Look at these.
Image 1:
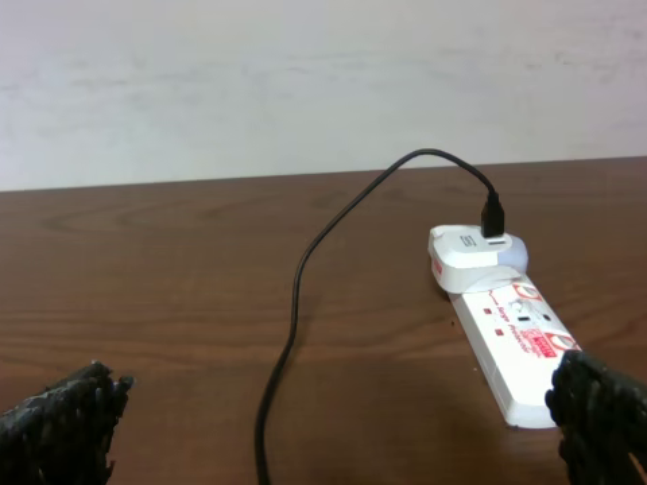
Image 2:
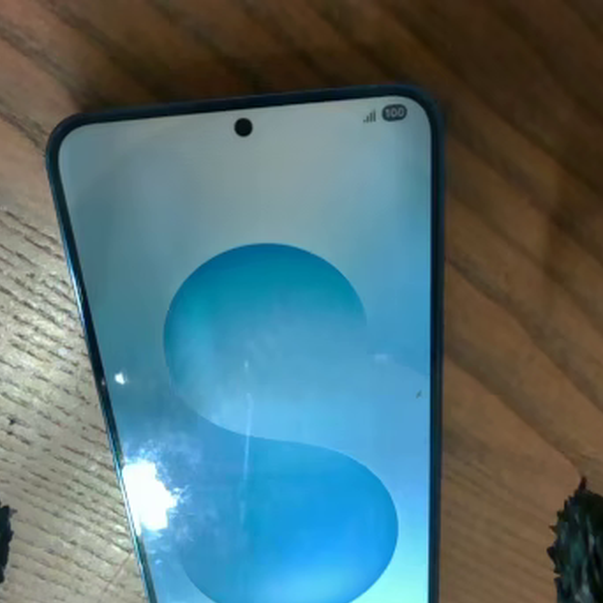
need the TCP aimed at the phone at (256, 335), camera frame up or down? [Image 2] Up in the wrist-cam view.
